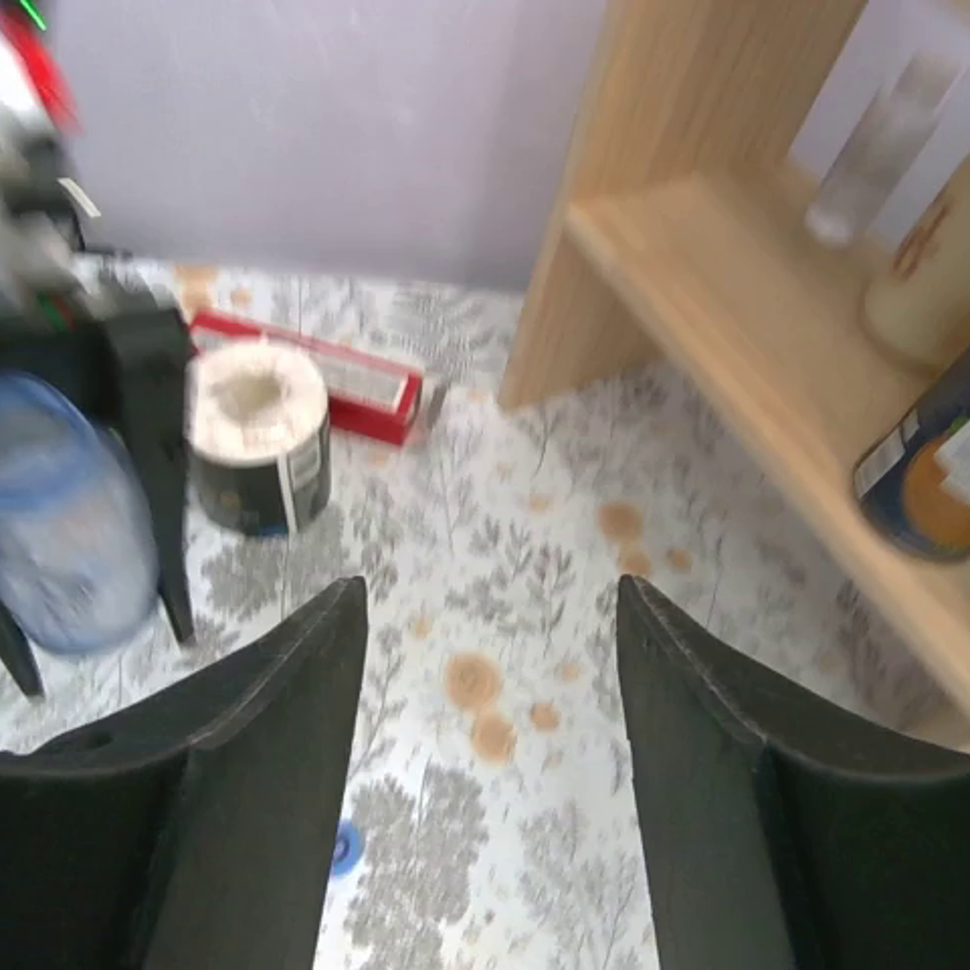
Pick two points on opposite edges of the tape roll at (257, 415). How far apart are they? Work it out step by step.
Real size: about 13.0 cm
Edge pixels: (255, 343), (262, 533)
Size in the image = sqrt((262 - 255)^2 + (533 - 343)^2) = 190 px
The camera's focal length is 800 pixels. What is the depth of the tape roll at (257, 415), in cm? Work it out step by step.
Depth = focal length * real size / size in the image = 800 * 13.0 / 190 = 54.7 cm
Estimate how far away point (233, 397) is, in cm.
50.7
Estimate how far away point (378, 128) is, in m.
0.65
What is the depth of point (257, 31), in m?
0.58
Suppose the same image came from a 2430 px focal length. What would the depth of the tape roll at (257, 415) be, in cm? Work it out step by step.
Depth = focal length * real size / size in the image = 2430 * 13.0 / 190 = 166.3 cm
